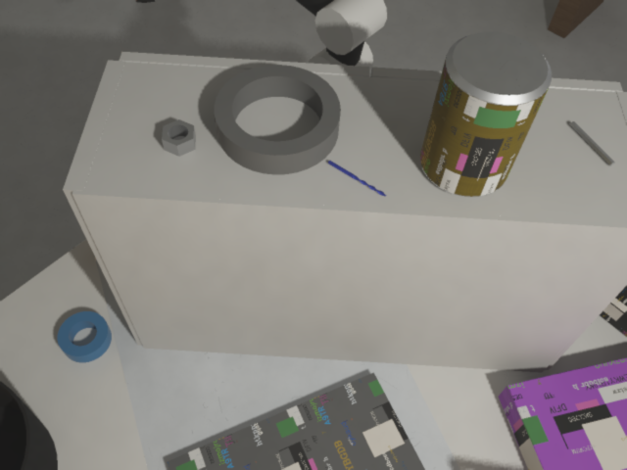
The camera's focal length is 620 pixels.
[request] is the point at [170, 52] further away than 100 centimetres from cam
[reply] yes
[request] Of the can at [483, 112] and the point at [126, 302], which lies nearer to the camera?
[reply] the can at [483, 112]
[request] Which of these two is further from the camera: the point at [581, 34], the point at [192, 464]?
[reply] the point at [581, 34]
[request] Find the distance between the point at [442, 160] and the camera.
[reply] 48.2 centimetres
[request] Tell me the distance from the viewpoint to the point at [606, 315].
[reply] 77.8 centimetres
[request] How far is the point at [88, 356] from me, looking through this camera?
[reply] 72.1 centimetres
